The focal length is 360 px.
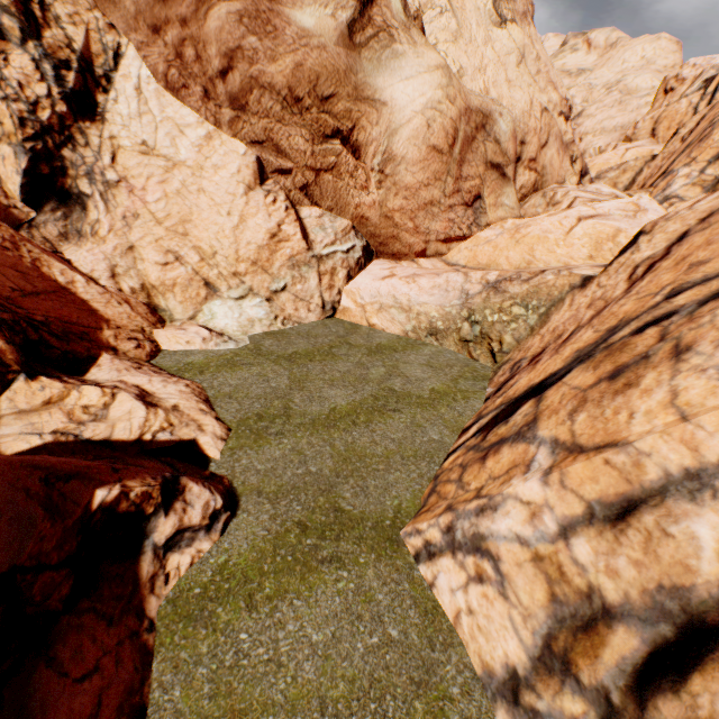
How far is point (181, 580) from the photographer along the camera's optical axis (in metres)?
4.92

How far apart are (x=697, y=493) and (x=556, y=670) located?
7.62ft

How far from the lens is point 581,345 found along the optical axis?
6.88m

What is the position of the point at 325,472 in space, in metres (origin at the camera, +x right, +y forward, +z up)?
(-0.67, 7.01, -2.20)

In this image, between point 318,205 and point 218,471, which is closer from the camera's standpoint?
point 218,471

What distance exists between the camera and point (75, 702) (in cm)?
352

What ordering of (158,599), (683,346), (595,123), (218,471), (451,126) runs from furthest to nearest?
1. (595,123)
2. (451,126)
3. (218,471)
4. (158,599)
5. (683,346)

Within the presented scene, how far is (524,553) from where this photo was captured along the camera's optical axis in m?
4.42

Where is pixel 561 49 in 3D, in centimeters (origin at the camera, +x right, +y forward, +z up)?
(3615, 6444, 5548)

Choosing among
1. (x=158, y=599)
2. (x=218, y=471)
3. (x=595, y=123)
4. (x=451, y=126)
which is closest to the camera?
(x=158, y=599)

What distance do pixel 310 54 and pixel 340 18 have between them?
147 cm

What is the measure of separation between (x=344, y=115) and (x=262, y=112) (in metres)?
2.92

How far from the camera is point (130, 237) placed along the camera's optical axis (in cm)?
1177

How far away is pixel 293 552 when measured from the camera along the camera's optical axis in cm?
539

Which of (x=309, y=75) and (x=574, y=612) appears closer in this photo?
(x=574, y=612)

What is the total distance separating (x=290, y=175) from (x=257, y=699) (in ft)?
48.7

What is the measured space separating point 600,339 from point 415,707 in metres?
6.04

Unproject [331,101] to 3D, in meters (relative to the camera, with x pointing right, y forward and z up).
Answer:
(-0.98, 12.84, 9.21)

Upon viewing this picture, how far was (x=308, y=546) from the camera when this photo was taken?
5516 millimetres

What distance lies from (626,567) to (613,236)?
40.3 ft

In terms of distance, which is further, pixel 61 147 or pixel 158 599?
pixel 61 147

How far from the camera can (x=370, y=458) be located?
749 centimetres

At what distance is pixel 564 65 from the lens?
60375 millimetres
